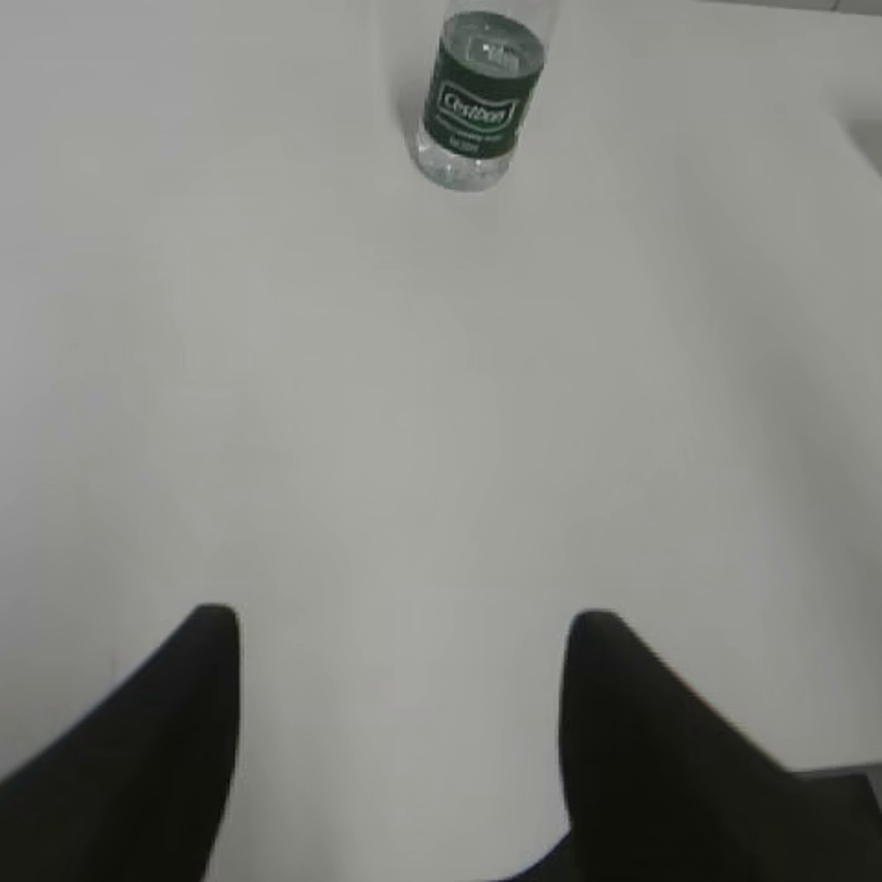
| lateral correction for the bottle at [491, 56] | Right |
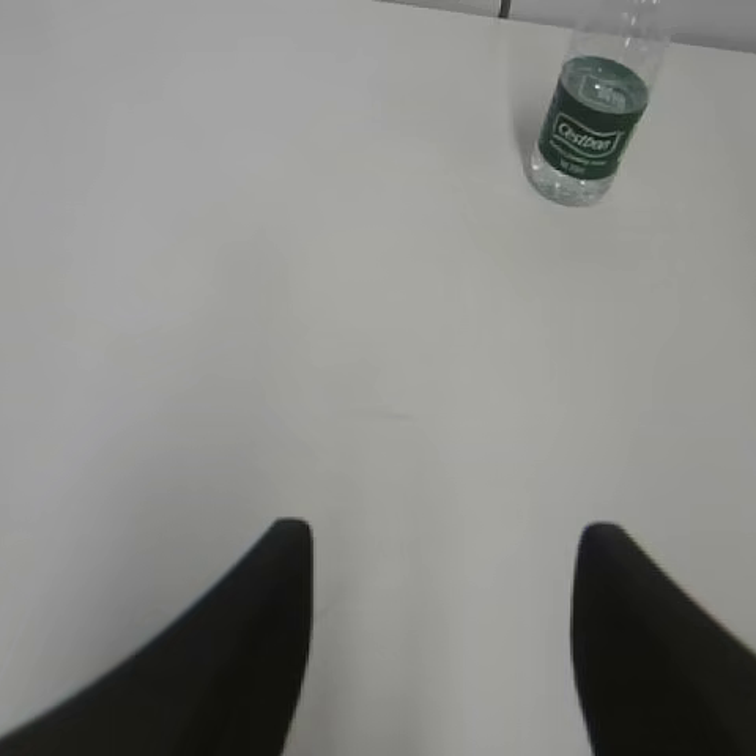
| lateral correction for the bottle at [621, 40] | Right |
